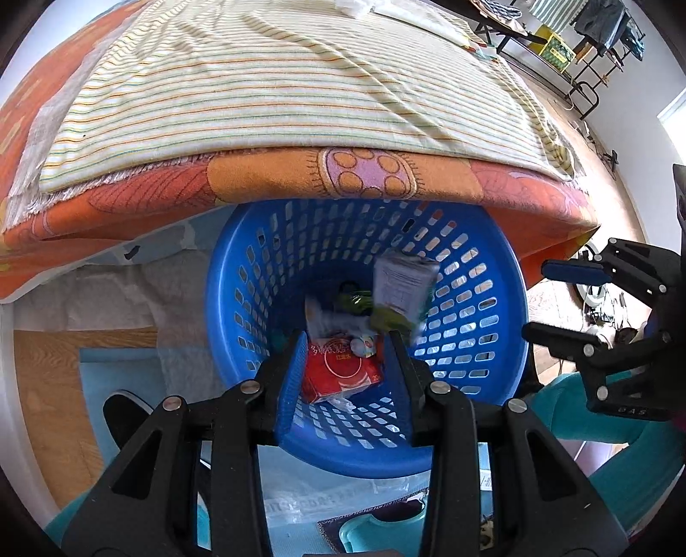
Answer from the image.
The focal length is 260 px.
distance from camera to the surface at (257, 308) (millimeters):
259
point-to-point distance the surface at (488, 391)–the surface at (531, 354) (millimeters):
328
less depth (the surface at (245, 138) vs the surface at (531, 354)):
surface at (245, 138)
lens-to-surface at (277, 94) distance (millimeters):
128
